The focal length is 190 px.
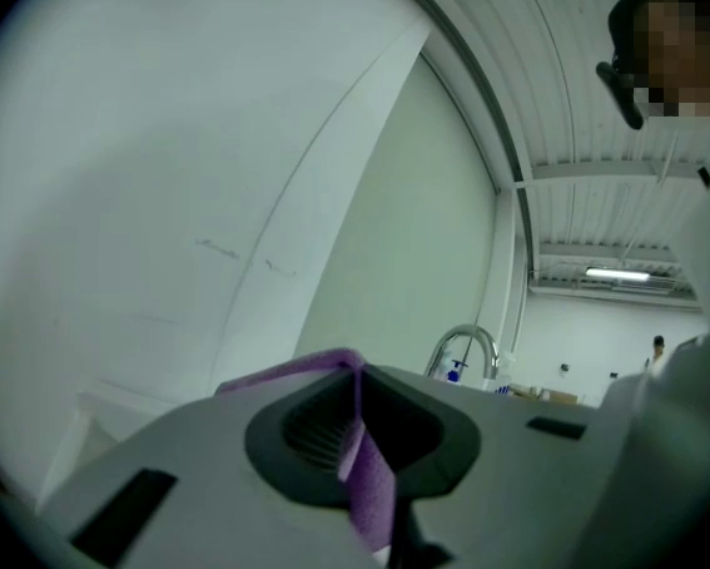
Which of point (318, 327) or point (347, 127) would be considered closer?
point (347, 127)

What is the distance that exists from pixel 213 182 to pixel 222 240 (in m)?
0.066

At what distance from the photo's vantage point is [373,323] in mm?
594

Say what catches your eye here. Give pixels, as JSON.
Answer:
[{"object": "purple cloth", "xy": [367, 485]}]

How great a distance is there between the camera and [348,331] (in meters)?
0.533

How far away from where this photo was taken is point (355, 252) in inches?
20.35

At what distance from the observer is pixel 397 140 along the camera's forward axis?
579 millimetres

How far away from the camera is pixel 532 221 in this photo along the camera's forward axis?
5.892ft

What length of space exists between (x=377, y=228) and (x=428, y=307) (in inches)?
17.96

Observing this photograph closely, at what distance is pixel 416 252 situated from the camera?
70.3 centimetres

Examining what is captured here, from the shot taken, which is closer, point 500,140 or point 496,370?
point 496,370

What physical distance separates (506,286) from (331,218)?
5.492 feet

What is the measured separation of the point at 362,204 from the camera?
0.513 m

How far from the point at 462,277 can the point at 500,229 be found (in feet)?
3.076

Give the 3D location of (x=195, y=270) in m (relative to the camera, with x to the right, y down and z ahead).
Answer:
(-0.169, -0.013, 0.168)

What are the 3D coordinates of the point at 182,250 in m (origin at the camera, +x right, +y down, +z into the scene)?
(-0.180, -0.034, 0.156)

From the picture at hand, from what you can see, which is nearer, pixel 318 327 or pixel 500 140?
pixel 318 327

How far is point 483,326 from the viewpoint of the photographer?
4.458 feet
